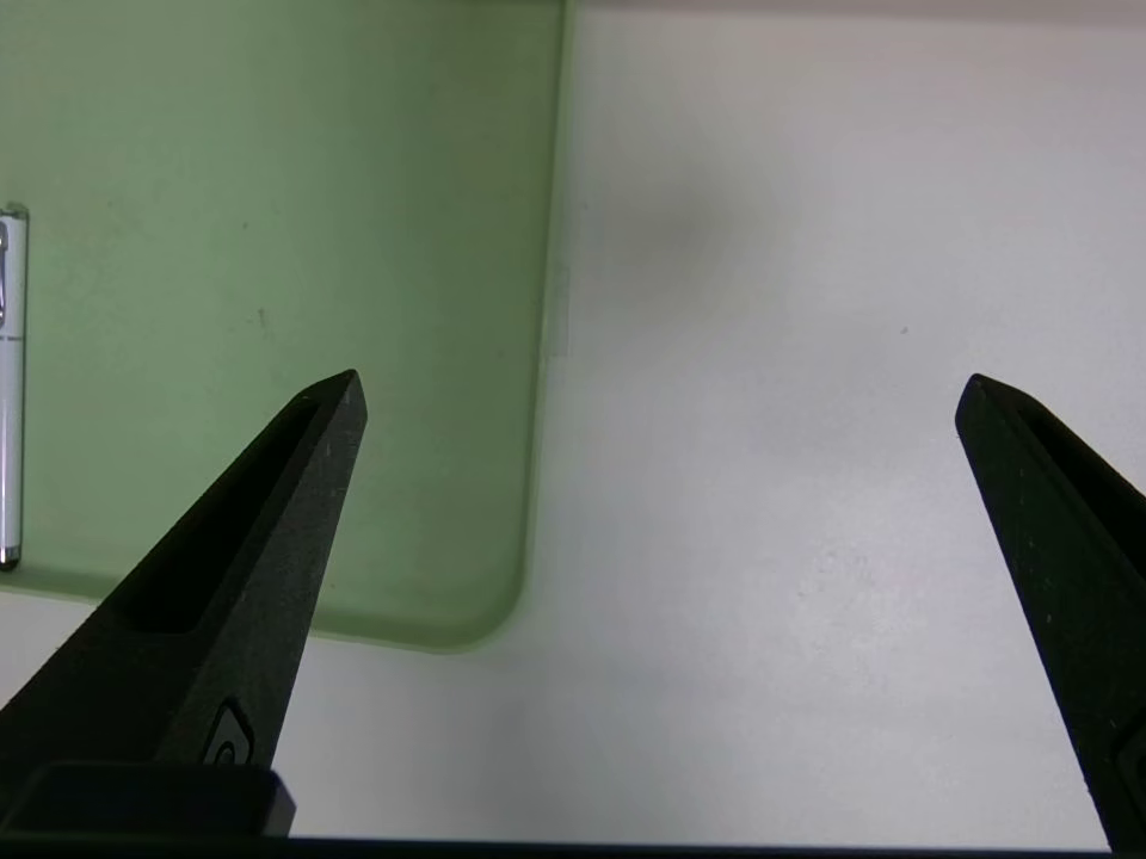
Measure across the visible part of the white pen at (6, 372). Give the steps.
Actual span ≈ 14.0 cm
Endpoints: (2, 569), (10, 203)
Span in the image = √((10 − 2)² + (569 − 203)²) = 366 px
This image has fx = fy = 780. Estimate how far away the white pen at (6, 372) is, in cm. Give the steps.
Depth = focal length × actual span ÷ span in the image = 780 × 14.0 ÷ 366 = 29.8 cm
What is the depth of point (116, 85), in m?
0.28
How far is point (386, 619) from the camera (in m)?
0.29
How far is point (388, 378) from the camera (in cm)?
28.5
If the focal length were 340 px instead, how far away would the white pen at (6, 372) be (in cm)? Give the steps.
Depth = focal length × actual span ÷ span in the image = 340 × 14.0 ÷ 366 = 13.0 cm
